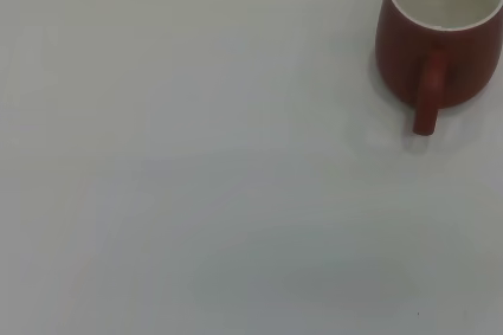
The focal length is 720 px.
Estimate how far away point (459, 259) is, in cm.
49.5
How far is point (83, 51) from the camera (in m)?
0.578
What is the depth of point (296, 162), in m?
0.531
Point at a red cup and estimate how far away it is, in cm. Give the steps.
Pixel: (439, 32)
Endpoints: (378, 29), (498, 55)
Size in pixels = sqrt((498 - 378)^2 + (55 - 29)^2) = 123 px
True size ≈ 8.8 cm
Depth = focal length * true size / size in pixels = 720 * 8.8 / 123 = 51.5 cm
